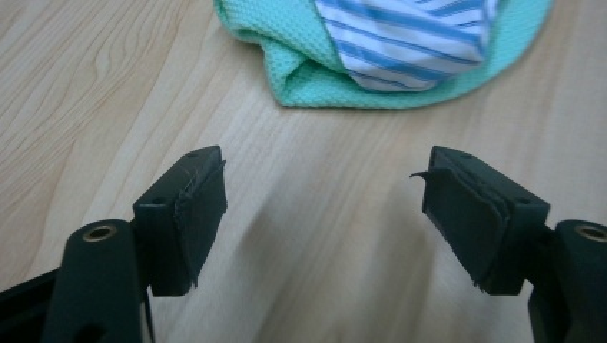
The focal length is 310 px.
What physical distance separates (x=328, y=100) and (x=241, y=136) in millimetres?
41

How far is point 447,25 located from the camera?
0.376 ft

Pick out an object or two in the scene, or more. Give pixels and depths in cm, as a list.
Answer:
- cloth [401, 49]: 11.7 cm

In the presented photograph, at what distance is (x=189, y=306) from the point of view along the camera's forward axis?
10.9 cm

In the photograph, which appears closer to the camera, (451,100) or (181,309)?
(181,309)

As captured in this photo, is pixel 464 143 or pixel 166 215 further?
pixel 464 143

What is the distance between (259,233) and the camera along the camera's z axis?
4.60 inches

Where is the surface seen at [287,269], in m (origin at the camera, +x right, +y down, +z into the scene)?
(-0.006, 0.035, 0.111)

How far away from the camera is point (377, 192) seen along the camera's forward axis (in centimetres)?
11.9

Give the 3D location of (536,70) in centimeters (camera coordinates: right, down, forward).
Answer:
(10.2, -4.5, 13.6)

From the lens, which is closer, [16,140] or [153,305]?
[153,305]

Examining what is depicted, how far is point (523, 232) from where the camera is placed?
0.067 meters

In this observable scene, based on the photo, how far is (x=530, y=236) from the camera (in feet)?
0.222

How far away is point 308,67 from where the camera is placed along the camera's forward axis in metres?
0.141

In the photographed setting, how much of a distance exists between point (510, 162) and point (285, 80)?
9.7 centimetres

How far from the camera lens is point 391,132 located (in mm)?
129

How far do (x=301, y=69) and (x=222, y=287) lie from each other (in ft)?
0.319

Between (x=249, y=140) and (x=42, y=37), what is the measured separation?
142 millimetres
